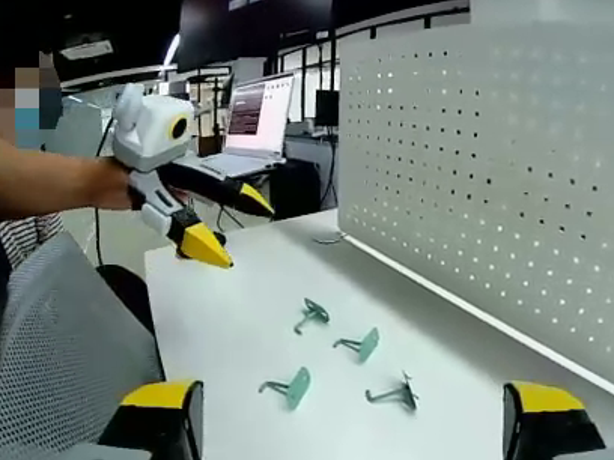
pixel column 489, row 71 distance from viewpoint = 285 mm
pixel column 146, row 188 distance from viewpoint = 267 mm
pixel column 507, row 142 distance from viewpoint = 289 mm
pixel column 428, row 447 distance from viewpoint = 207 mm
